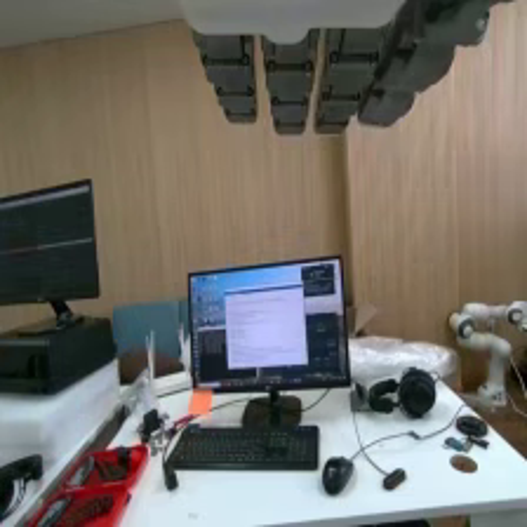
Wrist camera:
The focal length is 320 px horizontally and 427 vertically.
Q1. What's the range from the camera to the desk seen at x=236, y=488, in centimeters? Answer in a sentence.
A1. Along the camera's viewing axis, the desk seen at x=236, y=488 is 82.3 centimeters out.

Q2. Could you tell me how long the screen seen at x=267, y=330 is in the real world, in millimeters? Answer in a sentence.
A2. The overall length of the screen seen at x=267, y=330 works out to 531 millimeters.

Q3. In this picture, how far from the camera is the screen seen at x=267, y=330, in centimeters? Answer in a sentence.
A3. The screen seen at x=267, y=330 appears at a camera distance of 108.8 centimeters.

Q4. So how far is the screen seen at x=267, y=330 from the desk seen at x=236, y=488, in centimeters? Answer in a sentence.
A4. The 3D distance between the screen seen at x=267, y=330 and the desk seen at x=236, y=488 comes to 38.2 centimeters.

